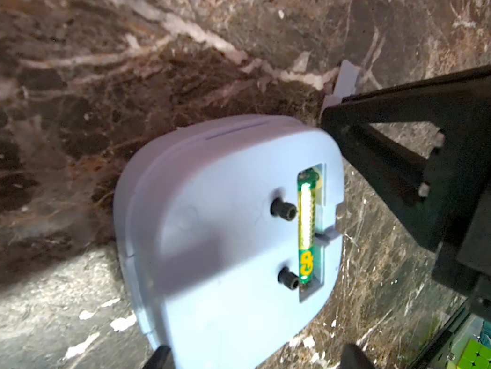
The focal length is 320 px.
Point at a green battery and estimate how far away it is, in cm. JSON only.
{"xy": [308, 177], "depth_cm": 12.7}
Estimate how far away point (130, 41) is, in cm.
10.7
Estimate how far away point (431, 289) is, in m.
0.382
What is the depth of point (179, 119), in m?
0.125
